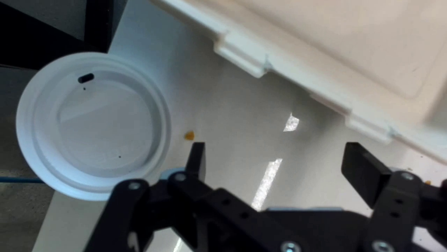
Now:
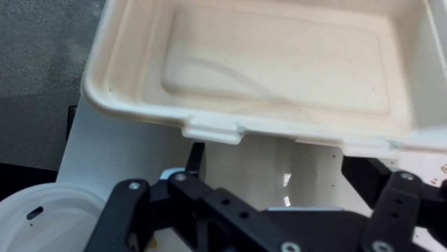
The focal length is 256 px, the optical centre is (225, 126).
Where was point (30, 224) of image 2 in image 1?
[84, 88]
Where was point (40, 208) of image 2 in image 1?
[91, 75]
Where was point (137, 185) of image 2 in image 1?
on the gripper
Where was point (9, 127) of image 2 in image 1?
out of view
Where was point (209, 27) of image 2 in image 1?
out of view
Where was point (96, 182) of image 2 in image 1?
[146, 65]
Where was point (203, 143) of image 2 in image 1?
moved
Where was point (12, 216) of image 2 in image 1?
[66, 76]
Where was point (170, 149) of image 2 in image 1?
hidden
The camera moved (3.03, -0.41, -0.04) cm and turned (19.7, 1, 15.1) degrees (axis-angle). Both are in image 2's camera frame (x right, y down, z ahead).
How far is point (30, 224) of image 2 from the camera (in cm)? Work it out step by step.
In image 1: (84, 88)
Lens distortion: small
Without the rotation = (84, 88) rotated by (-19.7, -1, -15.1) degrees = (80, 217)
Parallax in x = 80 − 30 = 50 px
Pixels from centre = 80 − 225 = -145 px
Depth = (focal length × move right − pixels from centre × move ahead) / parallax = (256 × 3.03 − (-145) × (-0.04)) / 50 = (775.68 − 5.8) / 50 = 769.88 / 50 = 15.4 cm
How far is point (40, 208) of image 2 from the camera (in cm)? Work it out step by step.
In image 1: (91, 75)
Lens distortion: small
Without the rotation = (91, 75) rotated by (-19.7, -1, -15.1) degrees = (86, 201)
Parallax in x = 86 − 40 = 46 px
Pixels from centre = 86 − 225 = -139 px
Depth = (focal length × move right − pixels from centre × move ahead) / parallax = (256 × 3.03 − (-139) × (-0.04)) / 46 = (775.68 − 5.56) / 46 = 770.12 / 46 = 16.7 cm
